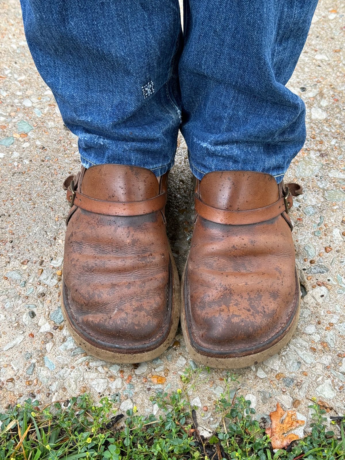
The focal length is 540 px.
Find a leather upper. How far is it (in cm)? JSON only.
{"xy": [118, 258], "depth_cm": 51.6}
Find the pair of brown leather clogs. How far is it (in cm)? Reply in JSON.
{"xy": [147, 276], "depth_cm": 51.3}
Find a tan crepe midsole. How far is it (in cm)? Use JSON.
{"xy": [137, 355], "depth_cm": 50.1}
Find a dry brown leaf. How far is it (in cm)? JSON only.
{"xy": [282, 427], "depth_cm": 48.9}
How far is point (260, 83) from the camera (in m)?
0.446
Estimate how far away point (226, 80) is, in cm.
45.6
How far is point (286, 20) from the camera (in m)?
0.438
